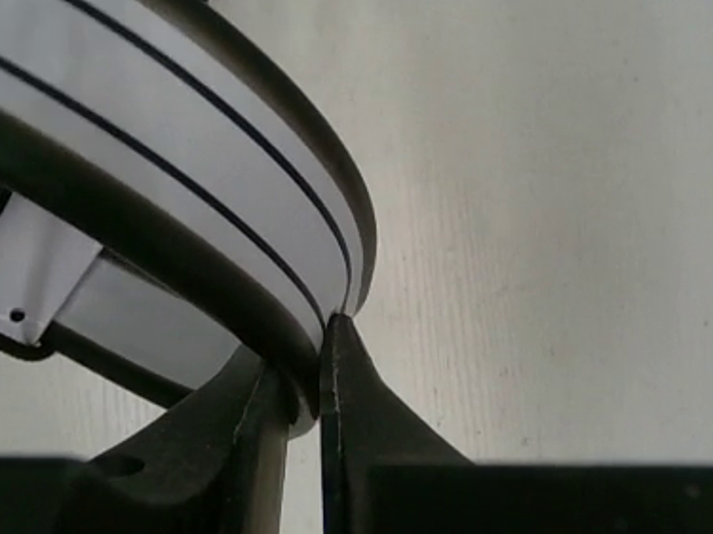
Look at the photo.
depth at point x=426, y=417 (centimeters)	31.9
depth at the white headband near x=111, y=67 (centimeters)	9.6
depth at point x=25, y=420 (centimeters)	31.0
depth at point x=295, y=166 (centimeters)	11.6
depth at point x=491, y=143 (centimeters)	31.4
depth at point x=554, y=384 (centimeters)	32.1
